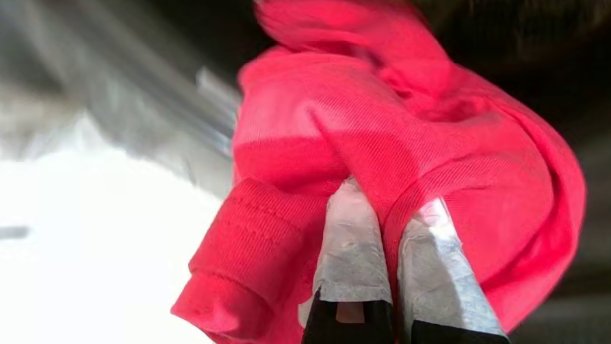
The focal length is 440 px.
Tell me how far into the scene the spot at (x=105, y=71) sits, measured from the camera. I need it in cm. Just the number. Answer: 49.2
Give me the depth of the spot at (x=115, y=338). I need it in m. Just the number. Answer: 0.696
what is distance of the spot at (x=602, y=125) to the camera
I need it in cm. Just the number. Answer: 28.1
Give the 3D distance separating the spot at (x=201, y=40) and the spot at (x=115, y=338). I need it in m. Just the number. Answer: 0.497
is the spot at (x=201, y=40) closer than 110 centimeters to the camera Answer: Yes.
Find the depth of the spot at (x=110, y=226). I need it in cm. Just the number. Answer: 75.3
